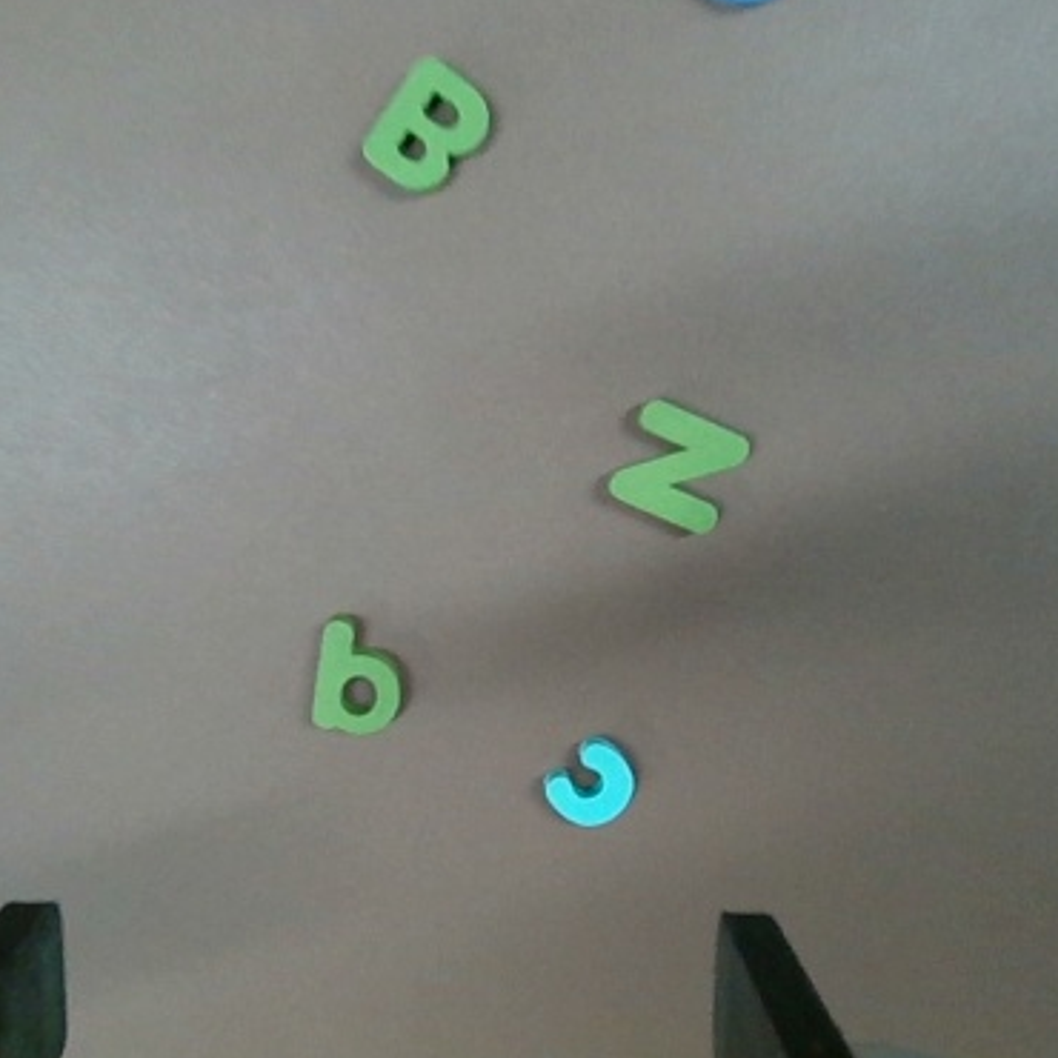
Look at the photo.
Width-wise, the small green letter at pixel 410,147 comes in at 2.4 centimetres.
